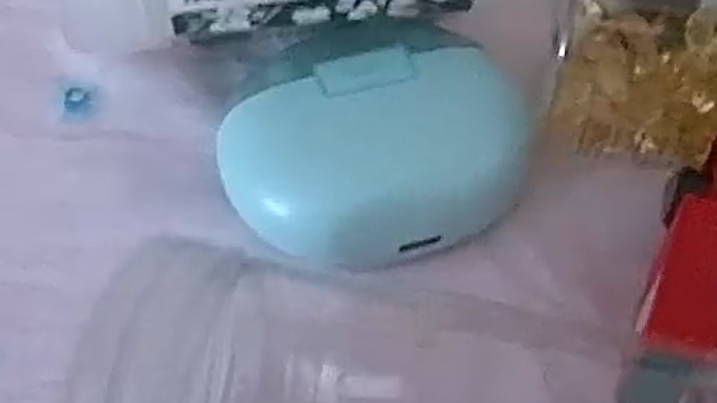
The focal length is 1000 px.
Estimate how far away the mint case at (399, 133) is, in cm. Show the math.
Real size ≈ 5.6 cm
Opposite edges: (225, 192), (519, 94)
Apparent size = √((519 - 225)² + (192 - 94)²) = 310 px
Depth = focal length × real size / apparent size = 1000 × 5.6 / 310 = 18.1 cm
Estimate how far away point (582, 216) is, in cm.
18.8
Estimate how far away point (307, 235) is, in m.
0.171
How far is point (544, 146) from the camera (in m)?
0.197
